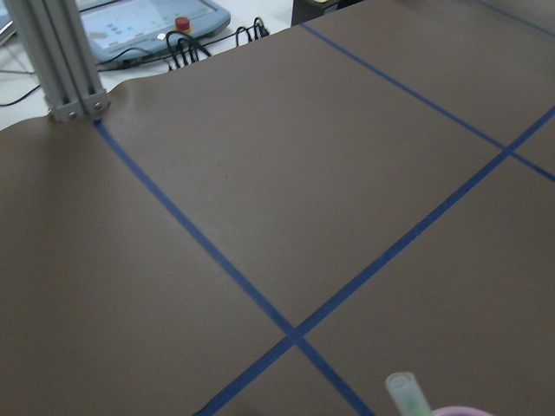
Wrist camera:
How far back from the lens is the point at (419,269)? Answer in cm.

It's 40.6cm away.

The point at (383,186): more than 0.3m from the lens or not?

Yep

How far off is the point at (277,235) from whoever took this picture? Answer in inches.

About 16.5in.

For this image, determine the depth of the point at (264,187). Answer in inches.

Around 18.0in.

